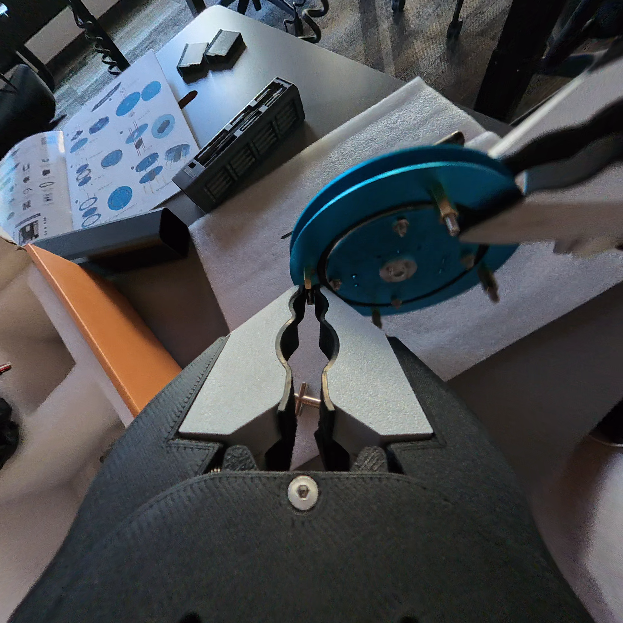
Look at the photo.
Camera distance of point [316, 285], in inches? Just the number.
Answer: 5.5
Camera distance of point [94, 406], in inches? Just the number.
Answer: 8.1
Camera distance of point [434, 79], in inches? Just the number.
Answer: 46.6
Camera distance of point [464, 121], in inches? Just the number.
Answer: 10.3
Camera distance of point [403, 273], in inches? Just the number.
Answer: 5.8
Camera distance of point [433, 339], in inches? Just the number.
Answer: 8.3
